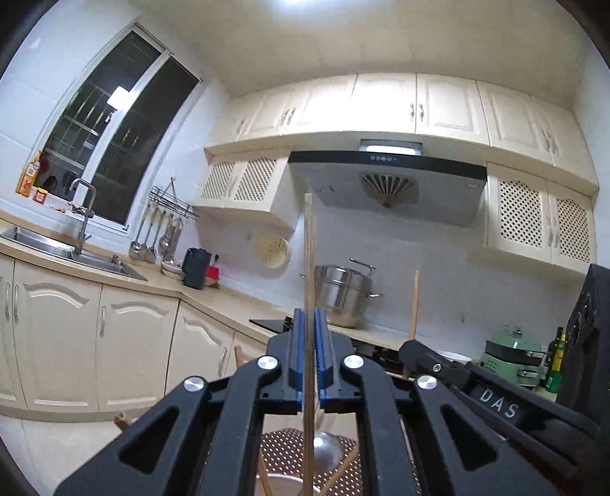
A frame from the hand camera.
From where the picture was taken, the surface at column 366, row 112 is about 105.8 centimetres away.
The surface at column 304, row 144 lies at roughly 129.1 centimetres from the camera.
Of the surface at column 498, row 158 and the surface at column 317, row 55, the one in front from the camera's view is the surface at column 498, row 158.
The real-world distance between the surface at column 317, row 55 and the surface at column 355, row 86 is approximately 35.7 centimetres.
